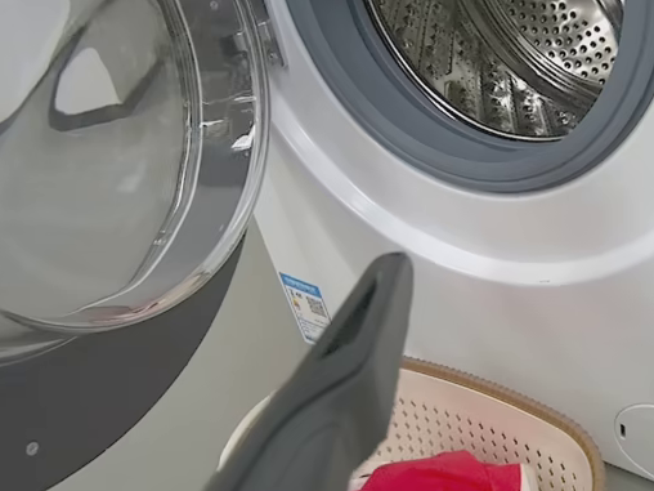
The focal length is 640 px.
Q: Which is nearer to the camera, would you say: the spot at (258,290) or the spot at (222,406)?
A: the spot at (222,406)
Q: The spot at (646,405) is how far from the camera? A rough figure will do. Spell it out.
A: forty-nine centimetres
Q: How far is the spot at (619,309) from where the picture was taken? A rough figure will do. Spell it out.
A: forty-five centimetres
